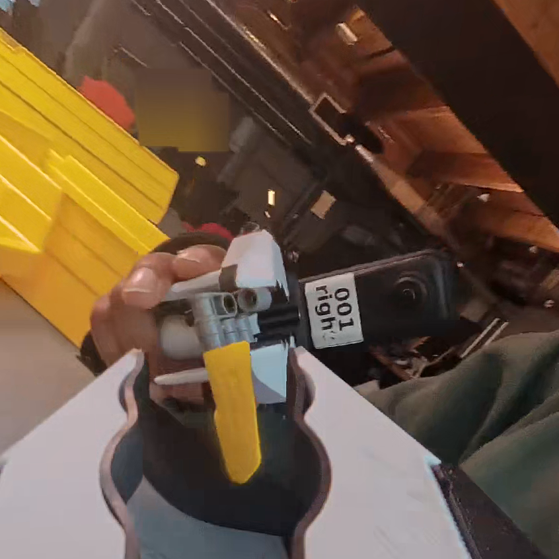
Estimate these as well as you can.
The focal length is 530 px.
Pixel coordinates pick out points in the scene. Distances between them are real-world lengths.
Operator: what is distance between pixel (354, 554) and pixel (520, 66)
Roughly is fine.
Robot: 15 ft
Operator: Let me know the depth of pixel (520, 66). Roughly is fine.
Robot: 14 ft
Operator: From the camera, how far is pixel (497, 34)? Roughly is fine.
Robot: 14 ft
Operator: How much distance separates the camera from pixel (421, 6)? Roughly is fine.
Robot: 14 ft
Operator: Find the distance between pixel (34, 391) and the camera. Roughly is fine.
Robot: 1 ft
